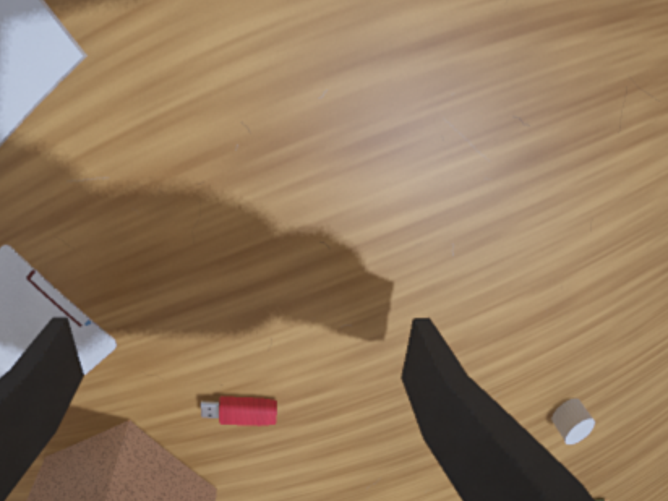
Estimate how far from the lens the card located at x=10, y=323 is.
128 millimetres

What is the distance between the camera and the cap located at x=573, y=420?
180 millimetres

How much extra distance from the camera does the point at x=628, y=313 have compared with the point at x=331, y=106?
57 millimetres

